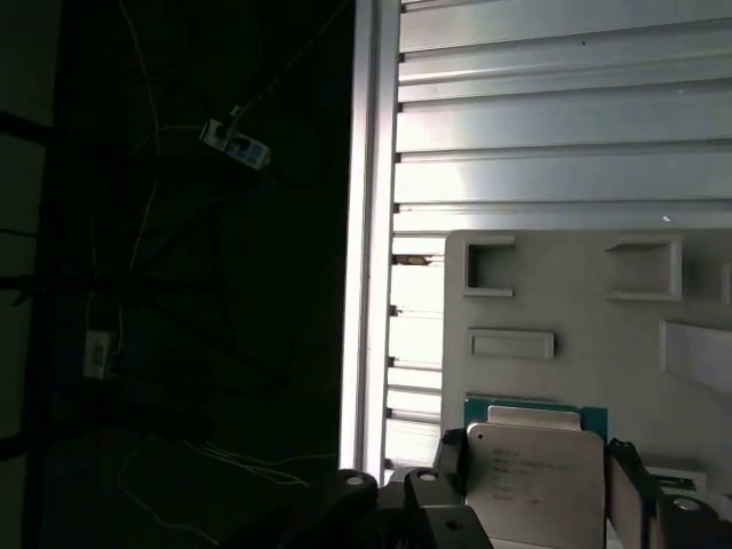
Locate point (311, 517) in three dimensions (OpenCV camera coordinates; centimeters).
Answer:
(-1.1, 5.2, 9.9)

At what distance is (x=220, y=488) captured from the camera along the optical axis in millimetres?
1256

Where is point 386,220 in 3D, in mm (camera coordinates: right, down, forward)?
(17, -49, 349)

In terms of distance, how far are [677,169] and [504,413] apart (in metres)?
0.24

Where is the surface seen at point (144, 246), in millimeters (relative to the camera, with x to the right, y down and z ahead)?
(-654, -110, 1346)

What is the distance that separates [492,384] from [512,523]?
7.15 inches

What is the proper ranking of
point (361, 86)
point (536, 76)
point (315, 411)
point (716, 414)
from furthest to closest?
point (315, 411), point (361, 86), point (536, 76), point (716, 414)

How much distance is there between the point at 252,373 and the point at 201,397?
0.18 meters

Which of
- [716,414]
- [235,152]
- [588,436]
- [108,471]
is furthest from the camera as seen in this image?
[108,471]

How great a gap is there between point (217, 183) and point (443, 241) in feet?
3.55

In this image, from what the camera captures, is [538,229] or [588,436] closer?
[588,436]

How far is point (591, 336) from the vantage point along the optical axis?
300mm

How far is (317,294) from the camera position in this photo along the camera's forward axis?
118.3 cm

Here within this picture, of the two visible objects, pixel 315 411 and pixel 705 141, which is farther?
pixel 315 411

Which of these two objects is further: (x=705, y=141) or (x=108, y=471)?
(x=108, y=471)

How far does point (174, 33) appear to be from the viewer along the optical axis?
1326 mm

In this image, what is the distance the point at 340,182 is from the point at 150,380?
800 mm

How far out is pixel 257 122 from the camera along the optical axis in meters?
1.25

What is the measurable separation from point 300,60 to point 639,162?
3.649 ft

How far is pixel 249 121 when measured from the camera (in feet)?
4.12

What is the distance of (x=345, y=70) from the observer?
118.1 centimetres

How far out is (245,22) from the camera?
4.128 feet

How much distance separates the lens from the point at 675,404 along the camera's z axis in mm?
287
